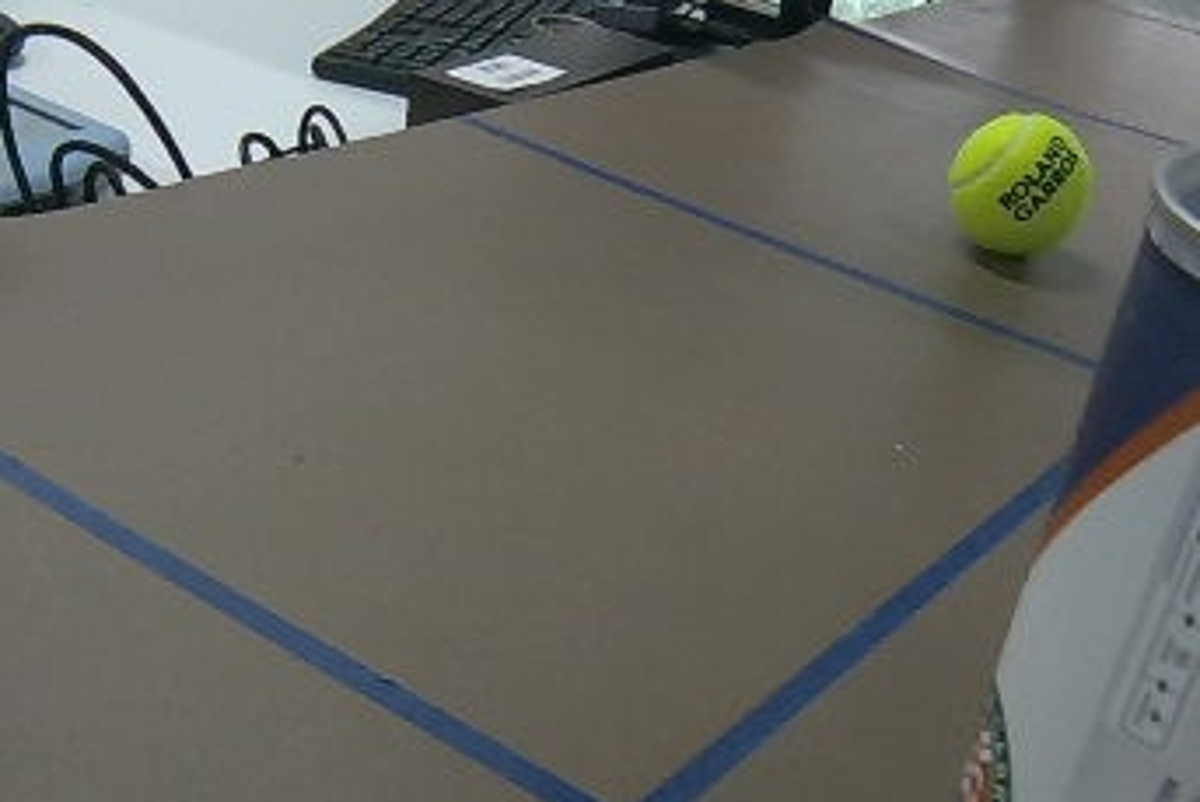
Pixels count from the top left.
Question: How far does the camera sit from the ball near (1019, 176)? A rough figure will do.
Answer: 77 centimetres

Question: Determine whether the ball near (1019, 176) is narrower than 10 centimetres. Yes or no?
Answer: yes

